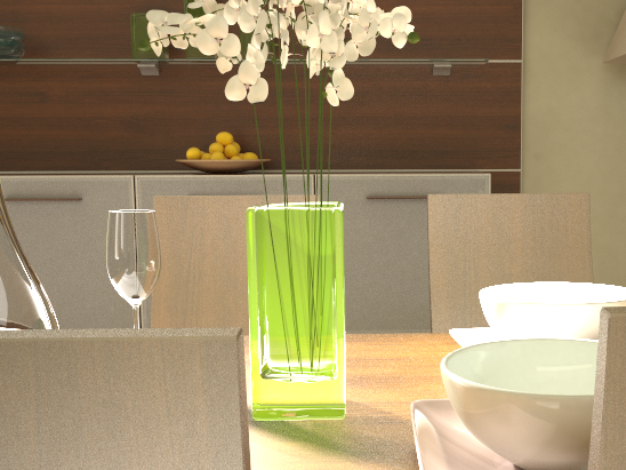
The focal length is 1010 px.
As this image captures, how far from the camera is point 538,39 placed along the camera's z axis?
384cm

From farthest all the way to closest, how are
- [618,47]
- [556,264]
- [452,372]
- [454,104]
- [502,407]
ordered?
[454,104] → [618,47] → [556,264] → [452,372] → [502,407]

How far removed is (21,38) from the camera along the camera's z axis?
12.3 feet

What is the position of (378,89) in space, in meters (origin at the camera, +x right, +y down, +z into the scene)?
(0.25, -0.54, 3.85)

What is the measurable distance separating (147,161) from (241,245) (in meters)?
1.83

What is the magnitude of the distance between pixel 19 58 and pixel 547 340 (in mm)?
2963

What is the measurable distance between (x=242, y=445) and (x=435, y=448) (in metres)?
0.52

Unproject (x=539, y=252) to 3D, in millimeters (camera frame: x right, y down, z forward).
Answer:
(487, 36, 2148)

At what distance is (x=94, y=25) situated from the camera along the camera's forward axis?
389 cm

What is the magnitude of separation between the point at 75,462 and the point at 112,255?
0.94 m

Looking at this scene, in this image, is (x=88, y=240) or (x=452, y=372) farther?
(x=88, y=240)

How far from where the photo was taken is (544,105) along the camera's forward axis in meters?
3.86

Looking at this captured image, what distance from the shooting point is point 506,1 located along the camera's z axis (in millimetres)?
3798

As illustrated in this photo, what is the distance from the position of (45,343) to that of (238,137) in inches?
135

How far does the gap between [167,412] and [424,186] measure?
121 inches

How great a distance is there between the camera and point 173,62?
12.1 feet

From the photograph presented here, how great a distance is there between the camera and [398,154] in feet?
12.7

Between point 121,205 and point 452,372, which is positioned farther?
point 121,205

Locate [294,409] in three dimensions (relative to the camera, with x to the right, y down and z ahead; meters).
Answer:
(-0.02, 0.21, 1.19)

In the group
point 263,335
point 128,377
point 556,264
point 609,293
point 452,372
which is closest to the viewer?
point 128,377

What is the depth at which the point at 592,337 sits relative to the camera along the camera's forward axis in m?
1.35

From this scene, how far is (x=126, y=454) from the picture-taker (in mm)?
494

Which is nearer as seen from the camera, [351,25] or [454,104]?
[351,25]
